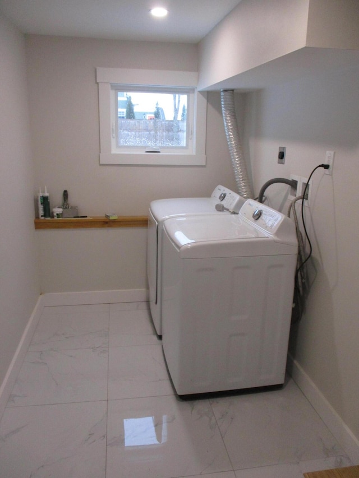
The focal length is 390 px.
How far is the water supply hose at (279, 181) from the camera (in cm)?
244.1
